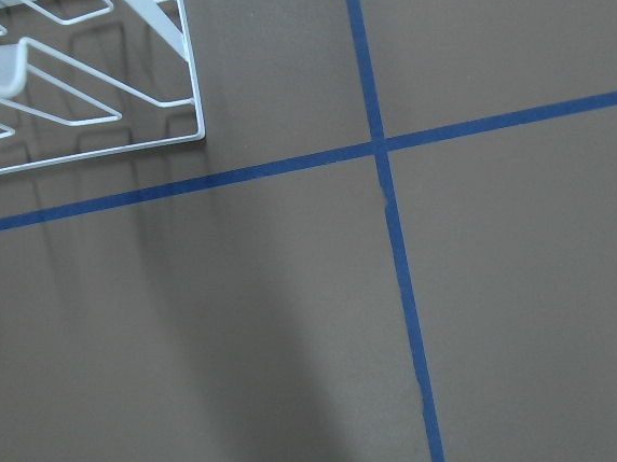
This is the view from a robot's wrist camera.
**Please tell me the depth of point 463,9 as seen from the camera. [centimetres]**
It's 36.6 centimetres away.

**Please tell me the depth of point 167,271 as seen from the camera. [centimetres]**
It's 38.9 centimetres away.

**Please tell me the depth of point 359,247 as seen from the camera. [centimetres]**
It's 38.0 centimetres away.

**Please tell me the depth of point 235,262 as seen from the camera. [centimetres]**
It's 38.6 centimetres away.

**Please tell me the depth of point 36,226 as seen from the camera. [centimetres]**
It's 39.2 centimetres away.

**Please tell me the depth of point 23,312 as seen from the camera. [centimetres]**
It's 39.7 centimetres away.

